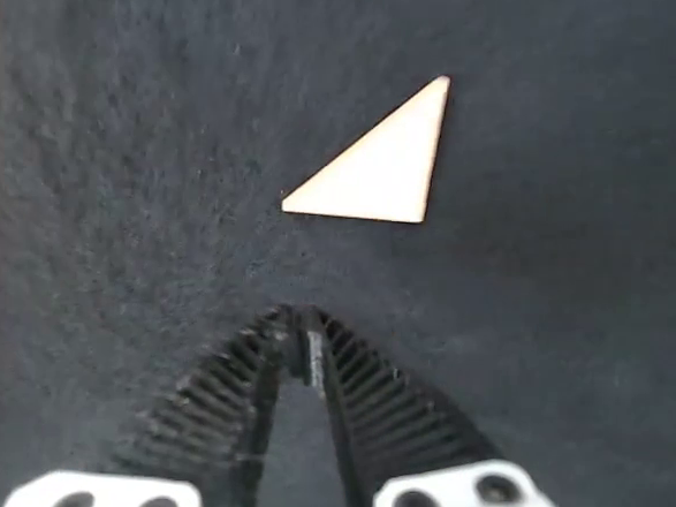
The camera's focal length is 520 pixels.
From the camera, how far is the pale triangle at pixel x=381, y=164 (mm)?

approx. 135 millimeters

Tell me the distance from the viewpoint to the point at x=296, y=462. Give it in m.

approx. 0.181 meters

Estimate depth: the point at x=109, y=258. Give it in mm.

approx. 147 millimeters

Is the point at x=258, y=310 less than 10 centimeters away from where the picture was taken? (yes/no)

no

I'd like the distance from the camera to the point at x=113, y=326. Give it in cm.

approx. 15.6 centimeters

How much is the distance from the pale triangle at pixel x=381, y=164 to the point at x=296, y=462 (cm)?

approx. 10.9 centimeters

